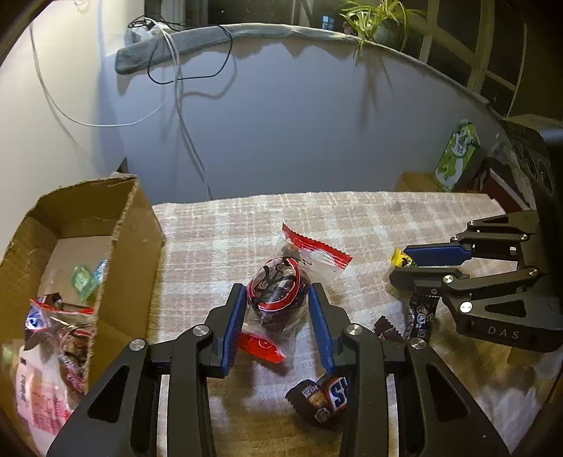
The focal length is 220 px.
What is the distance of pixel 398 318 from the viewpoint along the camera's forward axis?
13.8cm

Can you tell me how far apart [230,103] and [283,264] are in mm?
497

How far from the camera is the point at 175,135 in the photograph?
49.2 cm

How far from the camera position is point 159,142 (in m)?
0.495

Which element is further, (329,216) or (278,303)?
(329,216)

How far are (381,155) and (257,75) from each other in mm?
478

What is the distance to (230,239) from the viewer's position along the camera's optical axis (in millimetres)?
176

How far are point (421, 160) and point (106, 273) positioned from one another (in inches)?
36.56

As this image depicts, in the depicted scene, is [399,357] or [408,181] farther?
[408,181]

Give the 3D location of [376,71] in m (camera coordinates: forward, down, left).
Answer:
(0.420, -0.442, -0.269)

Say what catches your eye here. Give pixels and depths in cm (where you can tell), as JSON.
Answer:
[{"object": "small dark packet", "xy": [421, 313], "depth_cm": 12.7}, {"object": "clear snack bag", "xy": [278, 295]}, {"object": "green carton", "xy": [456, 151], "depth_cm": 56.6}, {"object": "open cardboard box", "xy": [137, 253], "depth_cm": 11.8}]

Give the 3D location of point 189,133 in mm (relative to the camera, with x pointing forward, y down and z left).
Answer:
(497, -267, 234)

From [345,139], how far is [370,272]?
1.774 ft

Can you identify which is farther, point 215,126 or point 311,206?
point 215,126

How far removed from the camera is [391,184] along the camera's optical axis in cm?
75.7

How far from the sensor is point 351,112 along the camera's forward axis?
0.519 meters

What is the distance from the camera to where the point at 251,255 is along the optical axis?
6.61 inches

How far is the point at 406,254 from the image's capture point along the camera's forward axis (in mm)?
145
